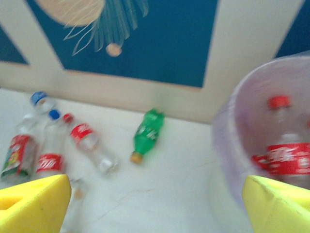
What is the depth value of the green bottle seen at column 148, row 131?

502 mm

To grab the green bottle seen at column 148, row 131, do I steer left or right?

left

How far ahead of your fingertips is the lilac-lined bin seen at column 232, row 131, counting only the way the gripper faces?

115 mm

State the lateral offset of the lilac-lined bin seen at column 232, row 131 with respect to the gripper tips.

86 mm right

